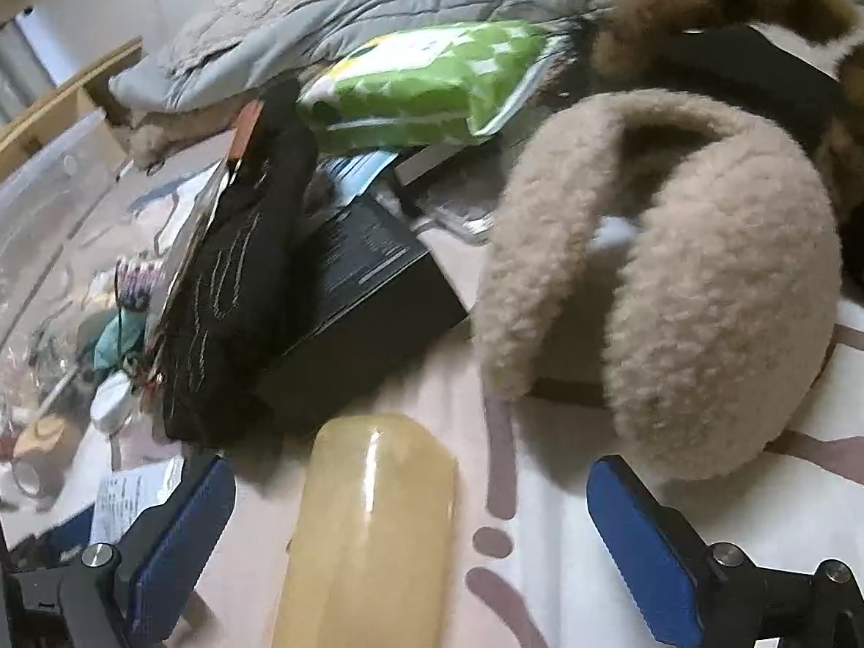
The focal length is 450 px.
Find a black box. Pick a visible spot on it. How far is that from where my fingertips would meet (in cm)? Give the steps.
Where the fingertips would meet: at (417, 459), depth ~ 12.9 cm
Black box: at (371, 297), depth ~ 19.0 cm
Ahead = object depth - fingertip depth = 19.0 - 12.9 = 6.1 cm
Right of the fingertips ~ -1.9 cm
Down from the fingertips ~ -5.2 cm
Straight-line distance = sqrt(ahead**2 + right**2 + down**2) = sqrt(6.1**2 + (-1.9)**2 + (-5.2)**2) = 8.2 cm
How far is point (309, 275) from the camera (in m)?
0.223
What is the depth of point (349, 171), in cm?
29.3
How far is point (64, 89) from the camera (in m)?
0.723
